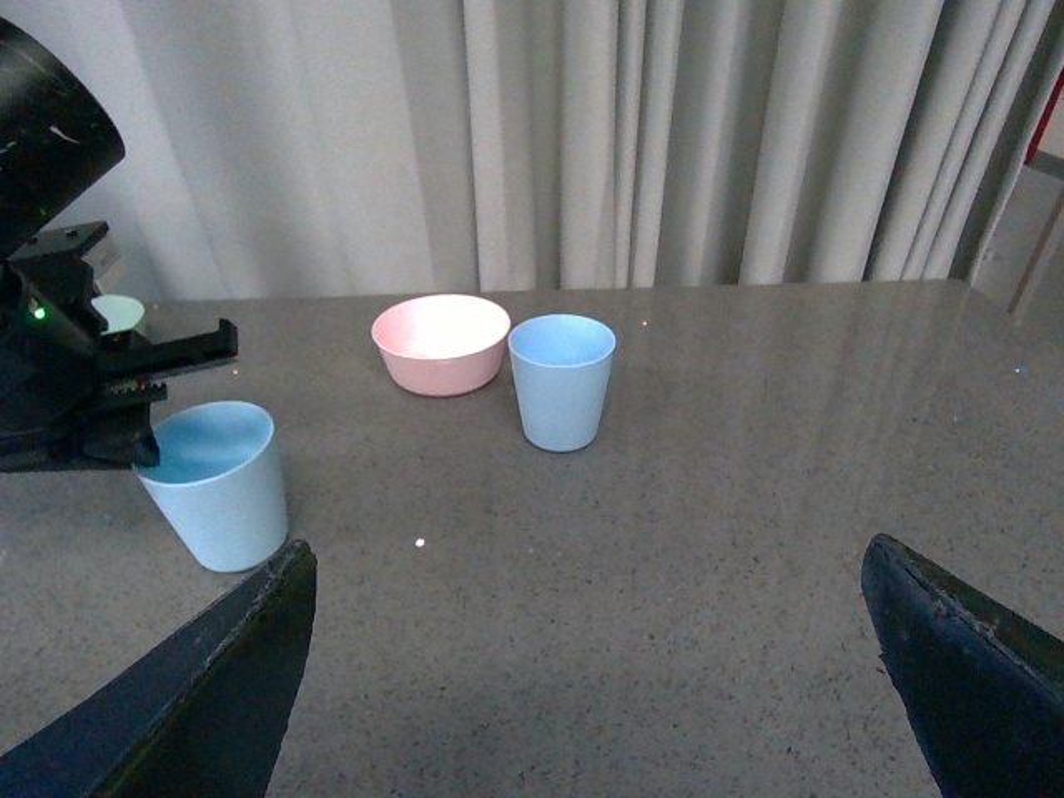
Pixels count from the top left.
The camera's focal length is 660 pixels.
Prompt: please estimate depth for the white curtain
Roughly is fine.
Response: 662 mm

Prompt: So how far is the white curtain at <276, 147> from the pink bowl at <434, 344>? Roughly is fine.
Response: 262 mm

